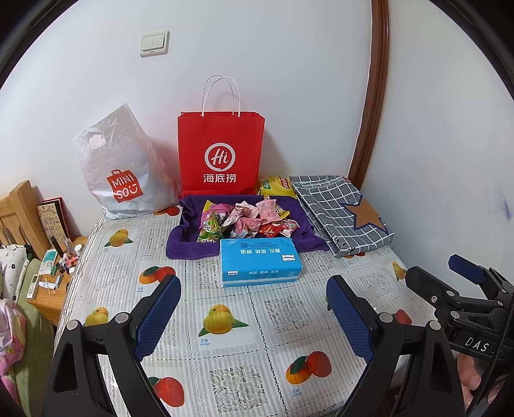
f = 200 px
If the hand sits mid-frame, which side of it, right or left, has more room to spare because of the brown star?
Left
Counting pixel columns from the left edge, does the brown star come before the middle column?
No
